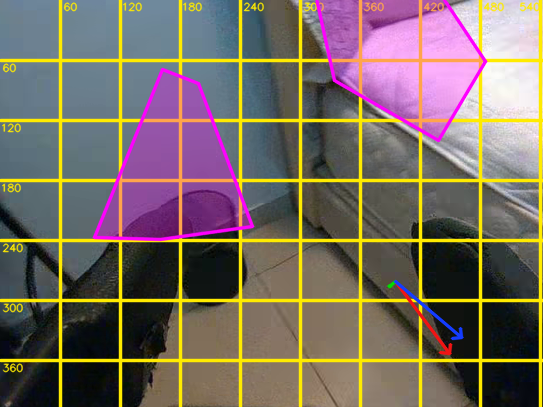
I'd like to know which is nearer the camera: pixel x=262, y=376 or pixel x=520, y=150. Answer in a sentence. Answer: Of pixel x=520, y=150 and pixel x=262, y=376, the one nearer the lens is pixel x=520, y=150.
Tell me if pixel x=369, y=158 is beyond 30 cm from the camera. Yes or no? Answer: Yes
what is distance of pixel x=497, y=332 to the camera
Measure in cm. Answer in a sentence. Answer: In this image, the depth of pixel x=497, y=332 is roughly 6.5 cm.
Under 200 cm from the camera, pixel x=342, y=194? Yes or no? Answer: Yes
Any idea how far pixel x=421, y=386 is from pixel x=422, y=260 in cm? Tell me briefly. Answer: distance from pixel x=421, y=386 to pixel x=422, y=260 is roughly 85.4 cm
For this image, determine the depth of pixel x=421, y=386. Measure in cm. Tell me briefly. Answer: The distance between the lens and pixel x=421, y=386 is 79.1 cm.
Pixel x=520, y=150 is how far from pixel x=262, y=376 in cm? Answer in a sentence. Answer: Taking depth into account, pixel x=262, y=376 and pixel x=520, y=150 are 71.6 cm apart.
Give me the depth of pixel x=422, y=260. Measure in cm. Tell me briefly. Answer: The image puts pixel x=422, y=260 at a depth of 9.3 cm.
